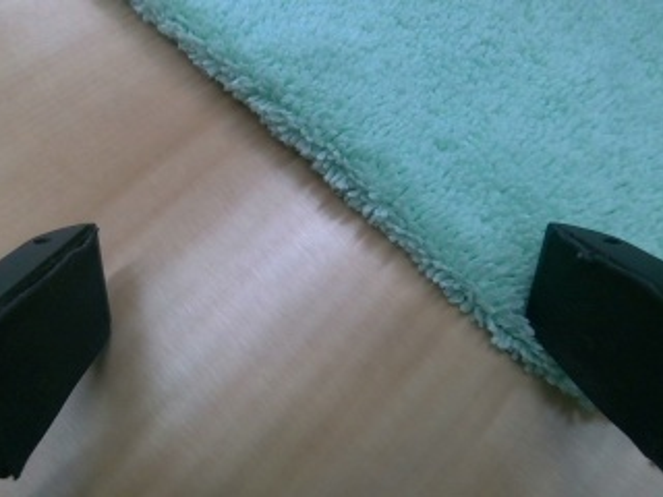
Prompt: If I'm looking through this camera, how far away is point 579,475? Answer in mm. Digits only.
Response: 94

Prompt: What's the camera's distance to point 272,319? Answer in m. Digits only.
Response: 0.098

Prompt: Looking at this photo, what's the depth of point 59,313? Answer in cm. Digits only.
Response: 6.8

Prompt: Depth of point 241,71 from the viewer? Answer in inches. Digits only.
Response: 4.1

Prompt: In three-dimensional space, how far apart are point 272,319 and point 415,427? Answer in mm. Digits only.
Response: 37

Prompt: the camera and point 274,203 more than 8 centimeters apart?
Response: Yes

